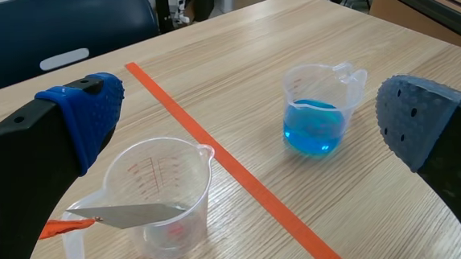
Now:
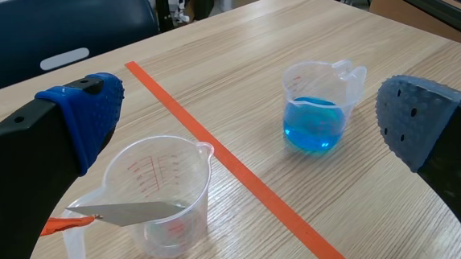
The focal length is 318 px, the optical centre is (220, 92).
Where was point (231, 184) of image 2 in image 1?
[231, 186]
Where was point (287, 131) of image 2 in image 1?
[287, 134]
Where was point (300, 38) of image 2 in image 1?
[300, 40]
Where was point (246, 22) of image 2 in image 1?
[247, 23]
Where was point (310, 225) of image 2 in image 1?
[310, 228]
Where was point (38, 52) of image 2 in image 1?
[38, 53]
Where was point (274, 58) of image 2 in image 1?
[275, 60]
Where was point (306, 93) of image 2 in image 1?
[307, 96]
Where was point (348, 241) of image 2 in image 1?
[348, 245]
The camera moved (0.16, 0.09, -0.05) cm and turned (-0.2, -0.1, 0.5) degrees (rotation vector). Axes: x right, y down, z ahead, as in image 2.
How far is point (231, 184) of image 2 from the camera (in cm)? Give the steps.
Same point in image 1: (231, 186)
Lens distortion: small
Without the rotation = (231, 186) rotated by (0.2, 0.1, -0.5) degrees = (232, 185)
Shift in x = 232 - 231 = 1 px, too small to triangulate
Depth by eye ≈ 36.4 cm
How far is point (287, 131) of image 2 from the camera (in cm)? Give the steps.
Same point in image 1: (287, 134)
Lens distortion: small
Without the rotation = (287, 134) rotated by (0.2, 0.1, -0.5) degrees = (288, 132)
Shift in x = 288 - 287 = 1 px, too small to triangulate
Depth by eye ≈ 40.3 cm
